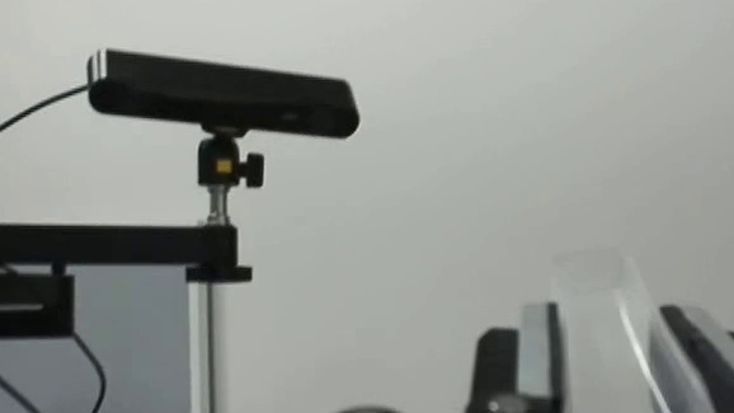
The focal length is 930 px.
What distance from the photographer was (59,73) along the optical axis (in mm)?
1933

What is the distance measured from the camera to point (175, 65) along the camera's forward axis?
1.808ft

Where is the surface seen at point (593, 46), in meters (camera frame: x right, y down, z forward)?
(0.300, -0.211, 1.224)

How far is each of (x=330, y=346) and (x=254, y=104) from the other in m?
0.930

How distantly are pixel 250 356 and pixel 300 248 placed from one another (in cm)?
20.3

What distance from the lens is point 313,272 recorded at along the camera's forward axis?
1.484 metres

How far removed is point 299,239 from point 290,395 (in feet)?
0.822

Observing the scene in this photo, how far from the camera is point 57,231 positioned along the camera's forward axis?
1.809 feet

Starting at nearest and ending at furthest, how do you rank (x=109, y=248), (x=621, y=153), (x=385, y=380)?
(x=109, y=248) < (x=621, y=153) < (x=385, y=380)

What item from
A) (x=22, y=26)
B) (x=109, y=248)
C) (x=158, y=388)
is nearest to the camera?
(x=109, y=248)

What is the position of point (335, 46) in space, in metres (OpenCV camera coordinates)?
(-0.047, -0.251, 1.496)

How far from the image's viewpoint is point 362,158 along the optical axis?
1444mm

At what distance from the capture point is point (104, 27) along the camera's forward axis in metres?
1.856

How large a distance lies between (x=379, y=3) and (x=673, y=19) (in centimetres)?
47.2

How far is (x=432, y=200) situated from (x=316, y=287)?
250 mm

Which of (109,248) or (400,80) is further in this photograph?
(400,80)

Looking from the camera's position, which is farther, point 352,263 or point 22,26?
point 22,26

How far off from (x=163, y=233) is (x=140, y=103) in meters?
0.076

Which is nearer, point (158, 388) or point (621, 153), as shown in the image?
point (621, 153)

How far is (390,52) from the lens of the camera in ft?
4.685

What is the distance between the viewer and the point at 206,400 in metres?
1.537

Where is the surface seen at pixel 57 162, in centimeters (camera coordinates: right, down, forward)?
(-57.4, -8.1, 179.9)

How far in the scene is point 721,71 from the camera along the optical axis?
1.119m
